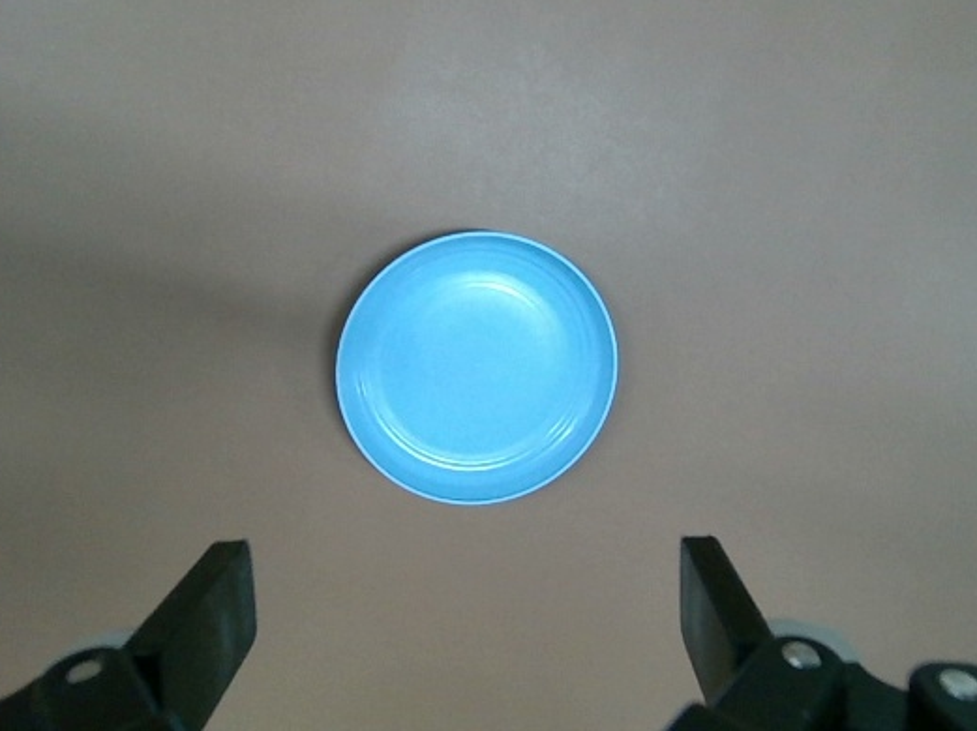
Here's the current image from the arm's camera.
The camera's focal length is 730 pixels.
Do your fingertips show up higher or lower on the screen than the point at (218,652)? higher
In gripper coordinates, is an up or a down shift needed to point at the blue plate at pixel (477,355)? down
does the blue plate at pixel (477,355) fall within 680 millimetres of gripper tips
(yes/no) yes
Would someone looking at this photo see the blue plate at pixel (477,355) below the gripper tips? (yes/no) no
